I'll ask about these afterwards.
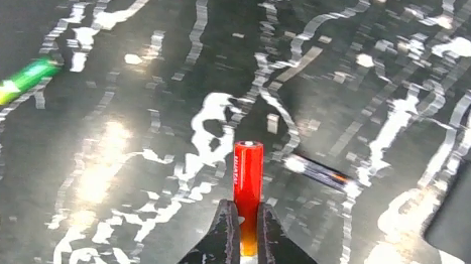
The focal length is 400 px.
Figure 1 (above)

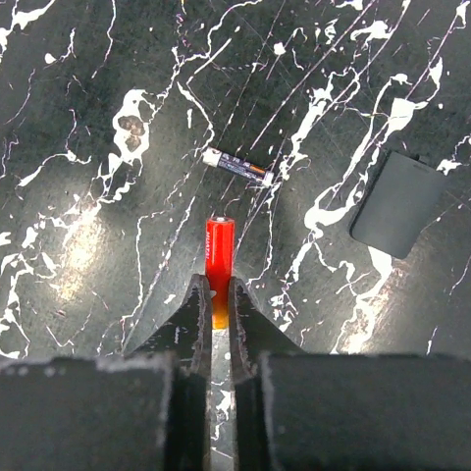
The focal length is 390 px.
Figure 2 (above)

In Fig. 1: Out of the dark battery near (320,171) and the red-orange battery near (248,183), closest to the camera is the red-orange battery.
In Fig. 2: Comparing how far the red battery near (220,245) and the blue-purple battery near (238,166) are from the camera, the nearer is the red battery.
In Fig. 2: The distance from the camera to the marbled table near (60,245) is 24.9 centimetres.
